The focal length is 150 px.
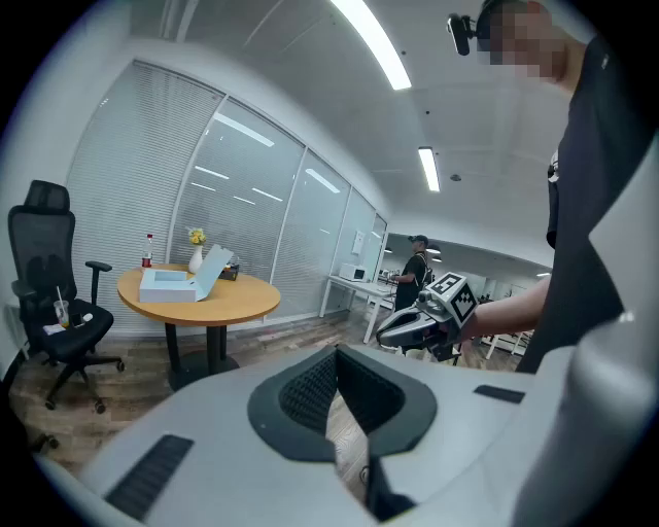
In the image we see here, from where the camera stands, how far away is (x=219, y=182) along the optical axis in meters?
1.146

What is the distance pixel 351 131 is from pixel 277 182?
1.777m

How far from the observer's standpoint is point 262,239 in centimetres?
161.6

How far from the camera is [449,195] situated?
10.501ft

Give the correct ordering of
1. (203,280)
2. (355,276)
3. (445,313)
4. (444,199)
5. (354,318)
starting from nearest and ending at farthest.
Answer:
1. (445,313)
2. (203,280)
3. (355,276)
4. (354,318)
5. (444,199)

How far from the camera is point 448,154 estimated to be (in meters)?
2.097

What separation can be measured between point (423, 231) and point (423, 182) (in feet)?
3.966

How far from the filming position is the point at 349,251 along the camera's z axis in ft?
9.679

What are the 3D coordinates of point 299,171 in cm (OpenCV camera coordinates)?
(-40.9, -117.0, 173.7)

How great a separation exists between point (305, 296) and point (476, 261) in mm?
4747

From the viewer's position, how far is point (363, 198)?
115.68 inches

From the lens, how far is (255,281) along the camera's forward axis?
119.1 centimetres

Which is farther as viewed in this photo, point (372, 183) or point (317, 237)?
point (372, 183)

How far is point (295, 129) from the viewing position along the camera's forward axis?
1.525 metres

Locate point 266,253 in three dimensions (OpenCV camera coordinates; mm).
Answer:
(-754, -131, 1693)

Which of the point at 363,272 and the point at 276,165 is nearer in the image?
the point at 276,165

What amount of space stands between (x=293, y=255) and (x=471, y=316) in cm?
194.5

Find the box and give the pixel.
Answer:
(174, 284)
